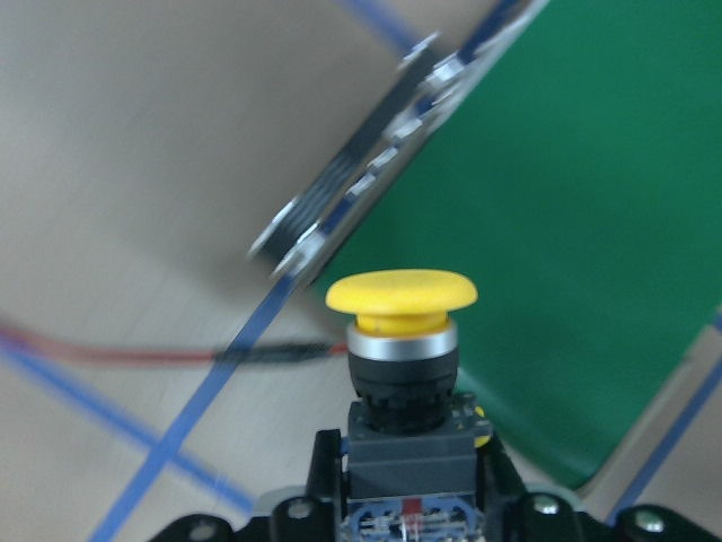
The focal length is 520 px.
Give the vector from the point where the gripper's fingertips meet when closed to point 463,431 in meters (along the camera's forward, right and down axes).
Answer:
(-0.032, 0.012, -0.019)

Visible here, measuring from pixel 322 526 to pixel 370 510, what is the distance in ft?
0.071

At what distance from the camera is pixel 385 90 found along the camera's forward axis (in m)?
0.285

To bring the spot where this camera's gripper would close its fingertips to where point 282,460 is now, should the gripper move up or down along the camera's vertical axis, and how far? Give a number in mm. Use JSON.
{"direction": "down", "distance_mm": 45}

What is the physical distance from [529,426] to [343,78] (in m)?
0.200

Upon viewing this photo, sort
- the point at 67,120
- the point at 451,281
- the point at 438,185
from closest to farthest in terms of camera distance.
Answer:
the point at 451,281 < the point at 438,185 < the point at 67,120

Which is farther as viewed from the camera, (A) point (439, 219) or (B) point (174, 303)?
(B) point (174, 303)

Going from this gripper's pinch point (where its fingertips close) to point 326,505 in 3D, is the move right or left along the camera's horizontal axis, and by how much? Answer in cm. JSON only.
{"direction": "left", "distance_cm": 2.1}

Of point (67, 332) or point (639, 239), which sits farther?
point (67, 332)

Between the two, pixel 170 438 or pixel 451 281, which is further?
pixel 170 438

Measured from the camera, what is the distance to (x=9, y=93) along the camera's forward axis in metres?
0.263

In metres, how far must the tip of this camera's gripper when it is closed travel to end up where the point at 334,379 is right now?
0.127

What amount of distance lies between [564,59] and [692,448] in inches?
9.72

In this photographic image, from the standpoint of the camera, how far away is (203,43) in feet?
0.895

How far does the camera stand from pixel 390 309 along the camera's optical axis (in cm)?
12.3

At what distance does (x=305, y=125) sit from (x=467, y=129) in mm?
97

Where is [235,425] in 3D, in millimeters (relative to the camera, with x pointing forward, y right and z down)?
(282, -70, 82)

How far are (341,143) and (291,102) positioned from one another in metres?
0.034

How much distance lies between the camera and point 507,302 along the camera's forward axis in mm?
229

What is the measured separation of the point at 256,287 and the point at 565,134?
16.8 cm

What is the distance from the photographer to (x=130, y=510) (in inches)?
11.02

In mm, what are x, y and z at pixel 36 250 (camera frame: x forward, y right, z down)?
(268, -168, -12)

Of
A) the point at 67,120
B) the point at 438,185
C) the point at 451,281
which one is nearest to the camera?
the point at 451,281

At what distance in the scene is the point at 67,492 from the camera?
276 millimetres

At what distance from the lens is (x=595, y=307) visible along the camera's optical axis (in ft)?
0.767

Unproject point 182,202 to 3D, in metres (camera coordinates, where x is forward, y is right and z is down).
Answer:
(0.275, -0.096, -0.037)

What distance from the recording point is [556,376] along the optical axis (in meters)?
0.235
